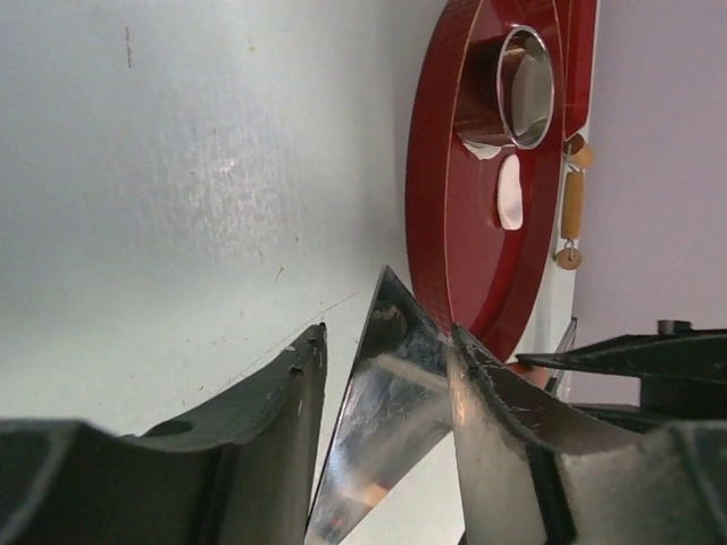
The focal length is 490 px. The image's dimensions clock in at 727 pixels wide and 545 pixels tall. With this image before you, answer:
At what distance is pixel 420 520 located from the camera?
36.0cm

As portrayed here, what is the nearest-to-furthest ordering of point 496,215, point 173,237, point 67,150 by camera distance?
point 67,150, point 173,237, point 496,215

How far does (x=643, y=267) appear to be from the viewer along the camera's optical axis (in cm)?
85.1

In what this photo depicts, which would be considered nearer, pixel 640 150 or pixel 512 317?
pixel 512 317

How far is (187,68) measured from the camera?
14.5 cm

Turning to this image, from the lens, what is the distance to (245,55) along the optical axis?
0.162 meters

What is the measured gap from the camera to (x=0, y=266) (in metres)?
0.112

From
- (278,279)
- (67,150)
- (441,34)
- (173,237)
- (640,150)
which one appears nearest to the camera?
(67,150)

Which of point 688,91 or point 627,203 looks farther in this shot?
point 627,203

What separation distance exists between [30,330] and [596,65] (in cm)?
89.6

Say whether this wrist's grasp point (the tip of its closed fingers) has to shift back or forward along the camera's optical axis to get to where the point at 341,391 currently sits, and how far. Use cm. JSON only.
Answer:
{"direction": "forward", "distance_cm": 9.1}

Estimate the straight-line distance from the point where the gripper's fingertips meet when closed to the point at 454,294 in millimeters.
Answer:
207

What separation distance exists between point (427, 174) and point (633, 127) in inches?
27.94

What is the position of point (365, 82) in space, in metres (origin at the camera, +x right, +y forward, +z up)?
(0.001, 0.221, 0.086)

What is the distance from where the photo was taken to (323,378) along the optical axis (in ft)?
0.414

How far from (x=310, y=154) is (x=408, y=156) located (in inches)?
3.21

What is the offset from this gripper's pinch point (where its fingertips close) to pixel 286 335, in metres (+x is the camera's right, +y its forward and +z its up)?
(-0.038, 0.051, -0.006)

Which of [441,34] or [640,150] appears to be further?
[640,150]

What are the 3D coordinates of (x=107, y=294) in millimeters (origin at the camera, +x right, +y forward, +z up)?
(-68, 134, -6)

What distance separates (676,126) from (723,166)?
96mm

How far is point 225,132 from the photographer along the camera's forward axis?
0.522 feet

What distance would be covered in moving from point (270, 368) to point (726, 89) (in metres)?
0.886

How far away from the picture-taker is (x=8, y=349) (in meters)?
0.116

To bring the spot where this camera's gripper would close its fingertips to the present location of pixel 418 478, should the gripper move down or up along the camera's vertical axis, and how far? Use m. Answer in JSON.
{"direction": "down", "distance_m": 0.127}

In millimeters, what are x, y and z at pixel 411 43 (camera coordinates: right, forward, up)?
(25, 252, 119)

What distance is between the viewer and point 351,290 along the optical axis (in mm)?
236

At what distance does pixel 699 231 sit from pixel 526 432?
90.8 cm
